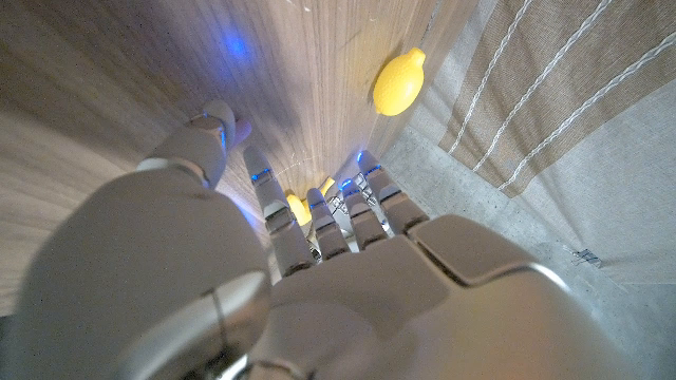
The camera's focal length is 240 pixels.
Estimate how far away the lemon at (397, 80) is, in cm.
29.9
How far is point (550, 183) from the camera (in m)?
0.68
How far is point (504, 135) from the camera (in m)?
0.67
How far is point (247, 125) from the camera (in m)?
0.15
